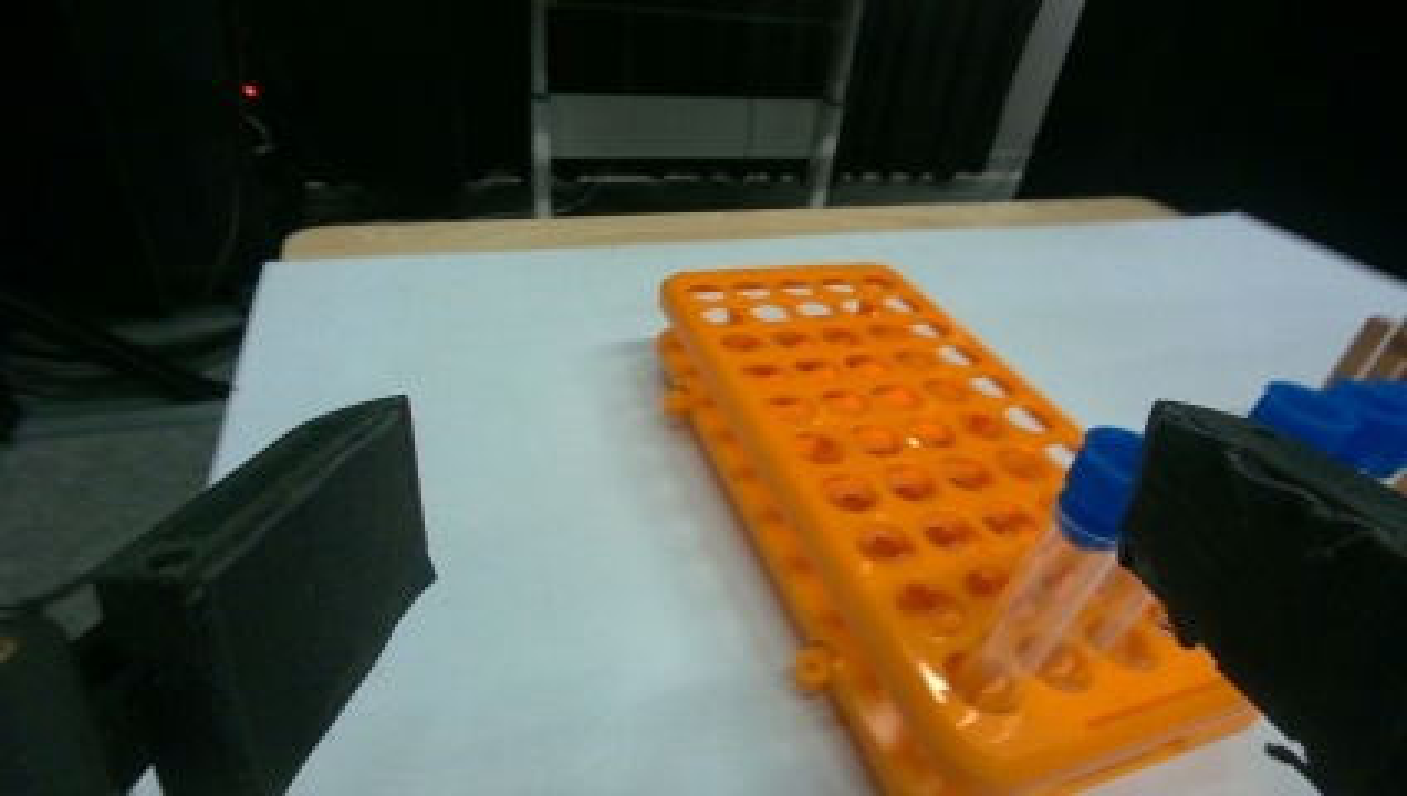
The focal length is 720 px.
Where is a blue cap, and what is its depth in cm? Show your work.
Position in the image: (1096, 492)
Opposite edges: (1080, 546), (1115, 429)
Apparent span = sqrt((1115 - 1080)^2 + (546 - 429)^2) = 122 px
Physical span: about 2.6 cm
Depth = focal length * physical span / apparent span = 720 * 2.6 / 122 = 15.3 cm
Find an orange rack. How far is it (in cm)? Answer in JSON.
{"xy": [890, 449], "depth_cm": 25.0}
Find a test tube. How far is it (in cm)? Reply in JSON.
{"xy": [1063, 572], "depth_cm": 16.1}
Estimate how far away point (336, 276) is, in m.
0.40
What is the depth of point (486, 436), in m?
0.30
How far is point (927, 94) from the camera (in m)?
2.46
